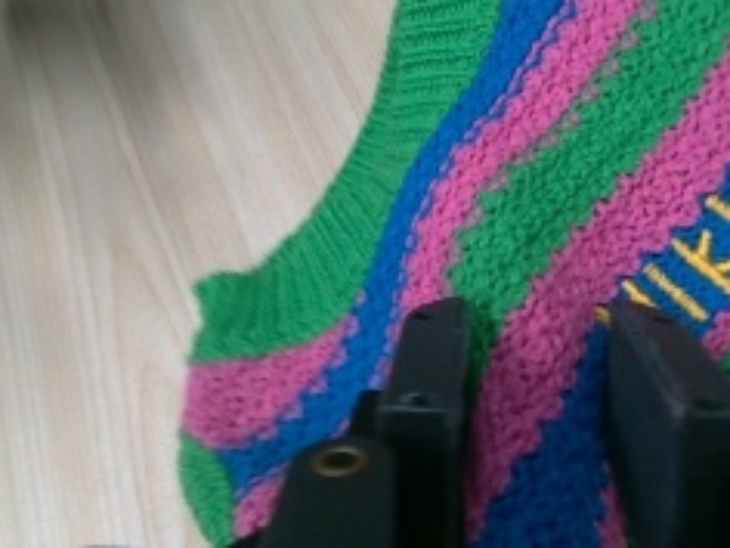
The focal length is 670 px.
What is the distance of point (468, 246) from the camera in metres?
0.099

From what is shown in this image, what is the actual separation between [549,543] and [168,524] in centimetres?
11.0

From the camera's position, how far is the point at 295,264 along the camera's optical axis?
166mm

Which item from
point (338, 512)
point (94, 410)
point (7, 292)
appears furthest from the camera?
point (7, 292)

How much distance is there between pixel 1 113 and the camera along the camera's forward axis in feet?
0.853

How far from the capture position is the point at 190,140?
0.685 feet

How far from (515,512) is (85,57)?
0.227 m

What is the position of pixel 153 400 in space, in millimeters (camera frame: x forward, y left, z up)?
(179, 53, -32)

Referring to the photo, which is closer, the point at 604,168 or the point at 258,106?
the point at 604,168

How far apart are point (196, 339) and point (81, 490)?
4.9 cm

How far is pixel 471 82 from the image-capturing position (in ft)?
0.402

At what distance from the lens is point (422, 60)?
5.59 inches

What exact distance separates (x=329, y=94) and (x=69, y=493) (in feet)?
0.405

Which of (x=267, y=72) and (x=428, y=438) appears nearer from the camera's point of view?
(x=428, y=438)

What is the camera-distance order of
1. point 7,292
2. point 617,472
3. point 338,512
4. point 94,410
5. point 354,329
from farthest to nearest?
point 7,292, point 94,410, point 354,329, point 617,472, point 338,512

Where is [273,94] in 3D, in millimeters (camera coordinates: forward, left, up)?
(200, 25, 51)

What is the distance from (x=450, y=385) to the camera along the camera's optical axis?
74 mm

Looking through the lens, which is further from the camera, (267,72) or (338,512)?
(267,72)

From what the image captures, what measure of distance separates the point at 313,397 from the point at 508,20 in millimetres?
79

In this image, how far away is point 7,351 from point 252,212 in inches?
3.41

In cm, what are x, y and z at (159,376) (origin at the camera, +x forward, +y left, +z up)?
(18.1, 5.2, -2.6)

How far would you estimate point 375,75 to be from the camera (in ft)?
0.602

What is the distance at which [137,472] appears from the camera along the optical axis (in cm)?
17.3
